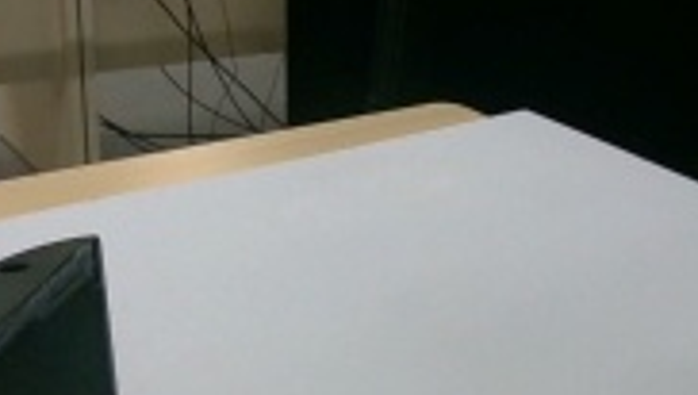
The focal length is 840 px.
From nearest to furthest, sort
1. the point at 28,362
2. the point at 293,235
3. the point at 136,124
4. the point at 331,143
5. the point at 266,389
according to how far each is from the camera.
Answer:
the point at 28,362
the point at 266,389
the point at 293,235
the point at 331,143
the point at 136,124

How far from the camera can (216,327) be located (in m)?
0.411

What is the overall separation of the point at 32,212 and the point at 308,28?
1253 mm

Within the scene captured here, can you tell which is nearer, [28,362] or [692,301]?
[28,362]

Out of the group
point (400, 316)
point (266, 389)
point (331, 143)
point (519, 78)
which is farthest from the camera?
point (519, 78)

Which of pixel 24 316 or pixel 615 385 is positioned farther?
pixel 615 385

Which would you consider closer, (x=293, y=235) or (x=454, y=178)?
(x=293, y=235)

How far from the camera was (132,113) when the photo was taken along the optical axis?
2.369m

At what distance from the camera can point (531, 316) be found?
1.451 feet

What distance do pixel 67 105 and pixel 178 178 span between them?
52.26 inches

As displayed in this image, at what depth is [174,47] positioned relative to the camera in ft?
6.174

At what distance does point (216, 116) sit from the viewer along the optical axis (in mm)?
2284

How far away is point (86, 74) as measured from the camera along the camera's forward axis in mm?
1809

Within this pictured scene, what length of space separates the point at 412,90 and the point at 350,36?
0.177 meters

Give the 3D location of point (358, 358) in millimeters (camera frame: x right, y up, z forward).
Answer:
(5, -77, 398)

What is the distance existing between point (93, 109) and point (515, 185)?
1426 mm

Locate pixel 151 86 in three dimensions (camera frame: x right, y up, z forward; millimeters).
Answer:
(-555, 313, 2393)

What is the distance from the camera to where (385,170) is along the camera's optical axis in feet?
2.002

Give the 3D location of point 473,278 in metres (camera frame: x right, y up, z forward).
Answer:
(0.072, -0.046, 0.475)

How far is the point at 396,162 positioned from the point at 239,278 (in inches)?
8.21

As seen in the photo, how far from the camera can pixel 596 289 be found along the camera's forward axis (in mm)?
473

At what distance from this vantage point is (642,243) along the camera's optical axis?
20.98 inches

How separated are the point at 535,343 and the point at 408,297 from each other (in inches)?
2.88
